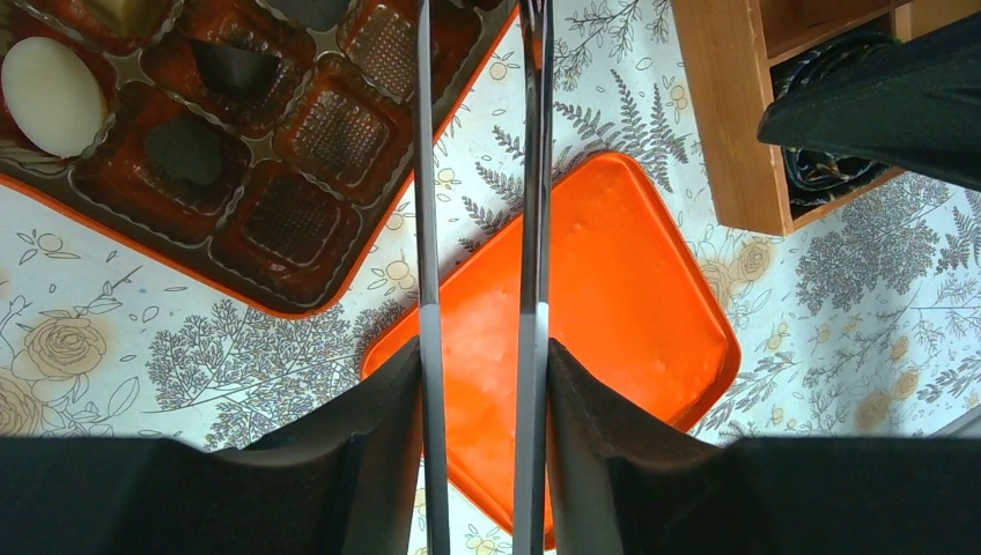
Query: Would a stick that only spans the distance from the camera to the orange lid at column 639, row 323 be long enough to touch the white chocolate at column 52, row 93 from the camera?
Result: yes
Query: If we keep only the pixel columns to the right of the white chocolate at column 52, row 93's center, is the orange lid at column 639, row 323's center kept?
Result: yes
Query: Packing a shelf left to right in the order shown in the photo, does the orange lid at column 639, row 323 go in before or after the white chocolate at column 52, row 93?
Result: after
Query: Suppose the orange lid at column 639, row 323 were placed in the white chocolate at column 52, row 93's spot. Would it appear smaller in the camera image than it does now?
Result: no
Query: Discarding the one that sits higher in the picture, which of the orange lid at column 639, row 323 or the white chocolate at column 52, row 93 is kept?
Result: the orange lid
